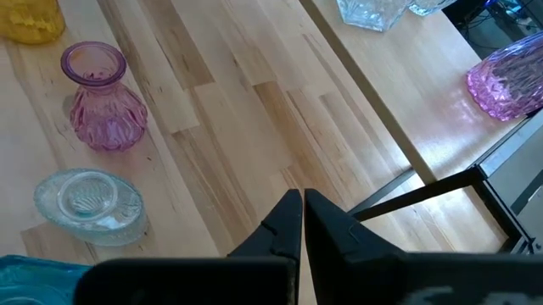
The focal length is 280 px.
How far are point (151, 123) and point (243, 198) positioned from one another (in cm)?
13.0

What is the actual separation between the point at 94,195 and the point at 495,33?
3518 millimetres

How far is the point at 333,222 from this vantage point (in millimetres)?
75

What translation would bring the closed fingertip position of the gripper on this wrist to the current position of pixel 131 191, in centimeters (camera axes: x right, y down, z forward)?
(-11.8, 1.0, 9.4)

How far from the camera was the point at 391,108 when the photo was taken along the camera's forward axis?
8.87 inches

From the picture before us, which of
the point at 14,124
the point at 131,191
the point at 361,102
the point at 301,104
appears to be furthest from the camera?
the point at 361,102

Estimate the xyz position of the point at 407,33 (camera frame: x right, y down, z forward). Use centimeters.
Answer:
(13.6, -12.4, 28.4)

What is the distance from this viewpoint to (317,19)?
247 mm

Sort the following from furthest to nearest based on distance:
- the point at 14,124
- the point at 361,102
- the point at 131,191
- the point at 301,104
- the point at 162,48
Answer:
the point at 361,102
the point at 301,104
the point at 162,48
the point at 14,124
the point at 131,191

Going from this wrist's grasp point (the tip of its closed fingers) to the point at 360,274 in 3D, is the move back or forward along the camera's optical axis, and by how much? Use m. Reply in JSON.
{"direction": "back", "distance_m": 0.059}

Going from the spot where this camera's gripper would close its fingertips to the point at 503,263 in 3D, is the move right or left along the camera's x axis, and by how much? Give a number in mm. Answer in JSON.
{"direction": "right", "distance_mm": 18}

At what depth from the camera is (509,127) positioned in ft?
0.912

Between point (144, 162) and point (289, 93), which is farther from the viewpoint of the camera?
point (289, 93)

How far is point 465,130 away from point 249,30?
1.019 ft

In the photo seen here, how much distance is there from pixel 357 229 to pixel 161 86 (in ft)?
1.010

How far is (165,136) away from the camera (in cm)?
29.7

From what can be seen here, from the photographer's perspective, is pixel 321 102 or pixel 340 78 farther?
pixel 340 78

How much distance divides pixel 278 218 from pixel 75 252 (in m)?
0.235

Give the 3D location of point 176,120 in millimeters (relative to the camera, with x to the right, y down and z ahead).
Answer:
(-113, -36, 309)

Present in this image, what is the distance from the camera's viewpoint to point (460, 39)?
1.065ft

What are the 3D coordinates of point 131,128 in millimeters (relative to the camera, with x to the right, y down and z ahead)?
(-128, -21, 241)

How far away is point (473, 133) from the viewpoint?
255mm

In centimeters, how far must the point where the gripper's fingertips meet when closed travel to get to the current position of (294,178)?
22.7

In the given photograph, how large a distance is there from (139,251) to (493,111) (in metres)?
0.366

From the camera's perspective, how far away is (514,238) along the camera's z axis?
427mm

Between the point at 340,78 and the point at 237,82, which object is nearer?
the point at 237,82

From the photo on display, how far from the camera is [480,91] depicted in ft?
0.901
